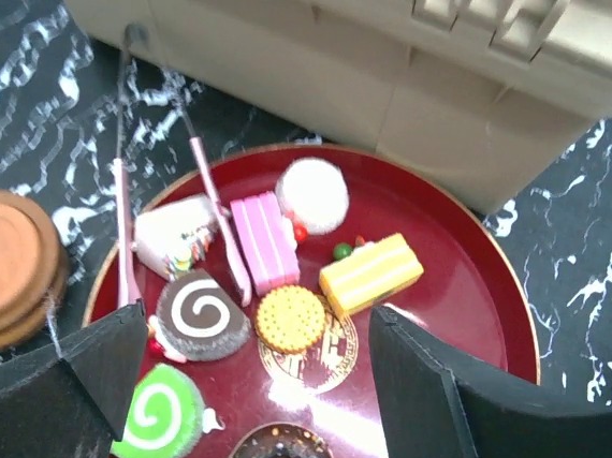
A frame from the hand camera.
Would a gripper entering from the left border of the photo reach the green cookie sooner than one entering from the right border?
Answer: yes
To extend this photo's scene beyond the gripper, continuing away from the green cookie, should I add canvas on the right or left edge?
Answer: right
